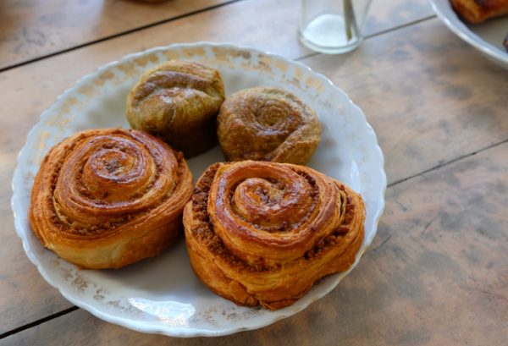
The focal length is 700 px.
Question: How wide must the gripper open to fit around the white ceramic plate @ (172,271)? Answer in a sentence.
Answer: From the image, the width of the white ceramic plate @ (172,271) is estimated at 24.9 centimeters.

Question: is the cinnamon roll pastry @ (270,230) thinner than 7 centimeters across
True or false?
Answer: False.

